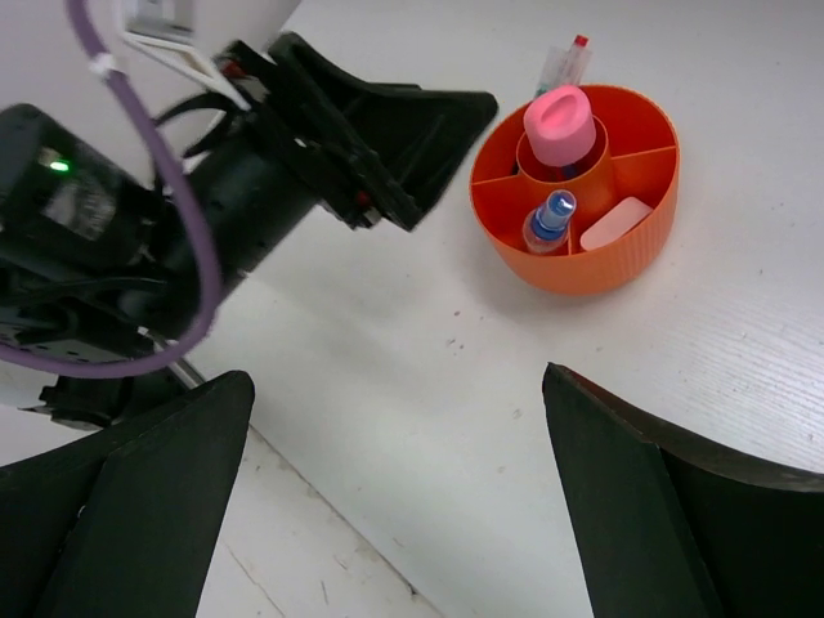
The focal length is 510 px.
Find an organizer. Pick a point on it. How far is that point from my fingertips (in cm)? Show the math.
Where the fingertips would meet: at (396, 378), depth ≈ 14.9 cm
Organizer: at (634, 160), depth ≈ 35.1 cm
Ahead = object depth - fingertip depth = 35.1 - 14.9 = 20.2 cm
Right of the fingertips ≈ 15.8 cm
Down from the fingertips ≈ -12.5 cm
Distance = √(ahead² + right² + down²) = √(20.2² + 15.8² + (-12.5)²) = 28.5 cm
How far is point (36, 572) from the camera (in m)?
0.066
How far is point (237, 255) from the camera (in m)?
0.245
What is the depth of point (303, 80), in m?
0.205
